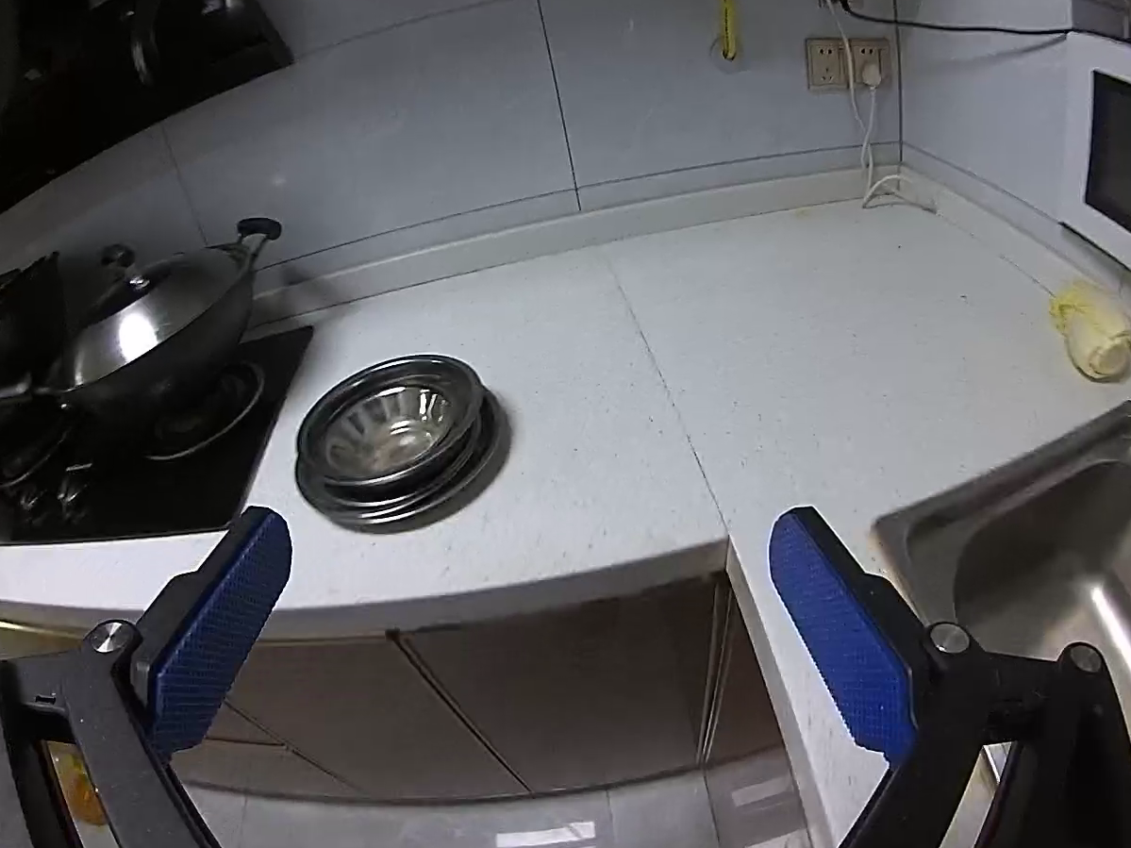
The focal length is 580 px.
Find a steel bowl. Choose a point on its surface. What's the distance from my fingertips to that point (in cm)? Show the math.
Where the fingertips would meet: pixel (527, 508), depth ≈ 12.9 cm
Steel bowl: pixel (397, 421), depth ≈ 55.5 cm
Ahead = object depth - fingertip depth = 55.5 - 12.9 = 42.6 cm
Right of the fingertips ≈ -12.3 cm
Down from the fingertips ≈ 3.4 cm
Distance = √(ahead² + right² + down²) = √(42.6² + (-12.3)² + 3.4²) = 44.5 cm
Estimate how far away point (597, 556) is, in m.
0.407
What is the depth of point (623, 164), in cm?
81.1
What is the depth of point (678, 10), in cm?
69.2
